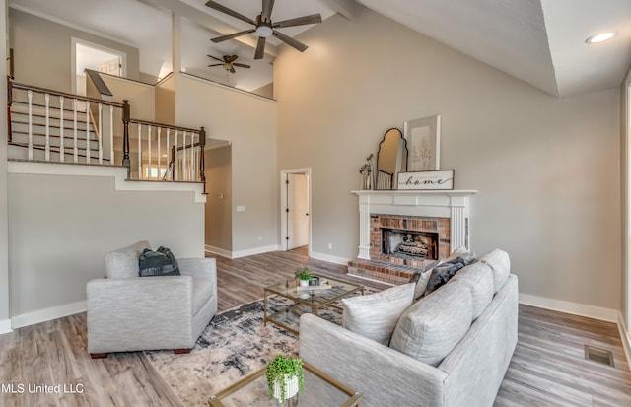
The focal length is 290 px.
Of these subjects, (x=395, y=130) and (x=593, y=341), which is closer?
(x=593, y=341)

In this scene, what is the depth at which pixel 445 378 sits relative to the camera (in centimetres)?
122

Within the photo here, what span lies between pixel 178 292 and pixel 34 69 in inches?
249

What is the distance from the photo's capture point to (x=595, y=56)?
2.39 meters

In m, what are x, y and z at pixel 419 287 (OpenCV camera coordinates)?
(0.84, 0.68, 2.34)

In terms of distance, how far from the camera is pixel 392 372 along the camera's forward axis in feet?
4.44

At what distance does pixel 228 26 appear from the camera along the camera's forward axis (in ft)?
20.3

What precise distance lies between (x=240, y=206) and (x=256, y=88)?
16.6 ft

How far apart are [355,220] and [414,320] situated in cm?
436

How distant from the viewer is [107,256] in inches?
102

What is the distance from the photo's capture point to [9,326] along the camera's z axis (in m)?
3.03

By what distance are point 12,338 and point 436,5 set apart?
535 centimetres

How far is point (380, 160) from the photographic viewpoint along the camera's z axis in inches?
207

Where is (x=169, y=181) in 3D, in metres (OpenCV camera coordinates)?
(-2.22, -0.33, 4.39)

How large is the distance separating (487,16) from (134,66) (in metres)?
7.72

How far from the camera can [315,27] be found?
20.9 ft

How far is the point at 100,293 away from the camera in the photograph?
8.04ft

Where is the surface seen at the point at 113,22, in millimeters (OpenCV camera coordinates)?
(-4238, -3814, 6094)

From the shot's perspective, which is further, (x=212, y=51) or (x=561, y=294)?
(x=212, y=51)

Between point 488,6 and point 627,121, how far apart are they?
6.38ft

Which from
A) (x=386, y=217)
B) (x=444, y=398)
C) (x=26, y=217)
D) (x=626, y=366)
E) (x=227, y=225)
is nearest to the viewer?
(x=444, y=398)

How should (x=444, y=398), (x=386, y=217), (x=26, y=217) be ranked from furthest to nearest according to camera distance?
1. (x=386, y=217)
2. (x=26, y=217)
3. (x=444, y=398)

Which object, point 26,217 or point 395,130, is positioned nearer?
point 26,217
